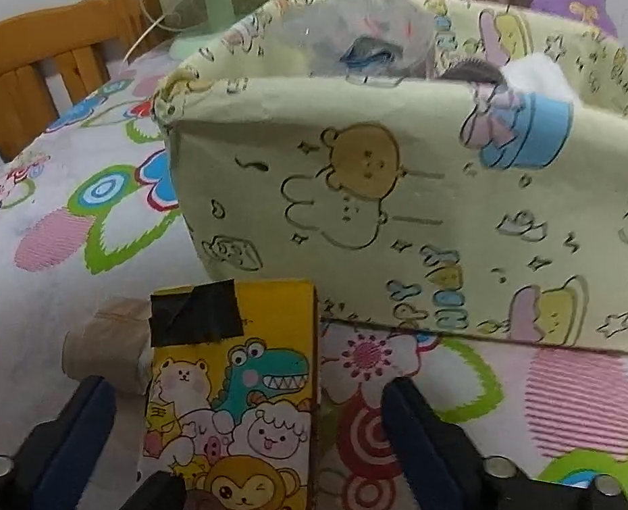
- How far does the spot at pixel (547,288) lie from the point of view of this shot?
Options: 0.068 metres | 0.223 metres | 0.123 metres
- 0.123 metres
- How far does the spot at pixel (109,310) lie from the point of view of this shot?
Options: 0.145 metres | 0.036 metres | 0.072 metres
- 0.145 metres
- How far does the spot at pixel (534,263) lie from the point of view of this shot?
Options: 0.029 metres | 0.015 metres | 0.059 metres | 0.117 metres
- 0.117 metres
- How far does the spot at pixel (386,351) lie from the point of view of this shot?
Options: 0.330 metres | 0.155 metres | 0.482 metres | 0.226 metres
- 0.155 metres
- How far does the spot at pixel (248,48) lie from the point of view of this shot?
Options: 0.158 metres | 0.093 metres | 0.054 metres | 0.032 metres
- 0.158 metres
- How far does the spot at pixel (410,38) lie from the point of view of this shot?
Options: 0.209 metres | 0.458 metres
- 0.209 metres
